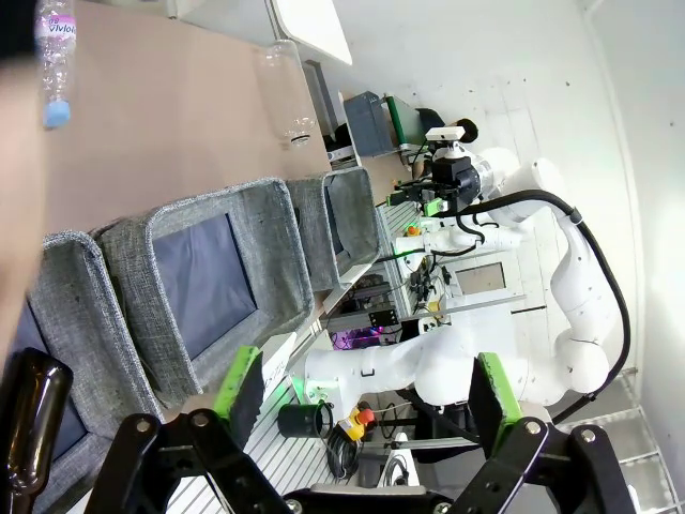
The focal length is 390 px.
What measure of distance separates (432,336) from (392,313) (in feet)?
4.846

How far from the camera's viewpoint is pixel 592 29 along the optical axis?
111.47 inches

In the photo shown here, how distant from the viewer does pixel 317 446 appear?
939 mm

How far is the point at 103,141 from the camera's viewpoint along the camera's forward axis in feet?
1.254

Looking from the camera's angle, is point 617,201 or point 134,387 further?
point 617,201

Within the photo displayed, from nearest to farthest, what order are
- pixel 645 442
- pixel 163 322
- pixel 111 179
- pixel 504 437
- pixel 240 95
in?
pixel 504 437, pixel 163 322, pixel 111 179, pixel 240 95, pixel 645 442

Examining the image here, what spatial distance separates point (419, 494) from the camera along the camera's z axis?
81 millimetres

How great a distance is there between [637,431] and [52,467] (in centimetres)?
502.2

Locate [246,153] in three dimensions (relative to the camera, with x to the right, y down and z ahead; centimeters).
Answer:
(-17.0, -19.4, 65.9)

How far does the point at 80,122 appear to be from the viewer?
352 millimetres

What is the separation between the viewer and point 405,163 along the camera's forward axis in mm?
2936

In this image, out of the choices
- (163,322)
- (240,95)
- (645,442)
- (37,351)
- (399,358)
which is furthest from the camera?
(645,442)

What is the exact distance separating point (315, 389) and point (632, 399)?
15.330 feet

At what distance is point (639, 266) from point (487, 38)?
9.584 ft

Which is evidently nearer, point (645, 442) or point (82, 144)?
point (82, 144)

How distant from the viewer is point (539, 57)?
312.0 cm

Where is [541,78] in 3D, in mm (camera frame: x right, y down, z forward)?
(1962, -1818, 3192)

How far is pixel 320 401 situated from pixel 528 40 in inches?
151.32

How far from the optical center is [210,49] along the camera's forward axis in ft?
1.945

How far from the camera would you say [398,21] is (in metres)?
3.366

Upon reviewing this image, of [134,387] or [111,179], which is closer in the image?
[134,387]

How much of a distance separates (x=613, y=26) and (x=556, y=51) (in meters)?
0.723

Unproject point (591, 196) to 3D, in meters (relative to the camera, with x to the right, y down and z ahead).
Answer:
(2.566, -0.683, 3.399)
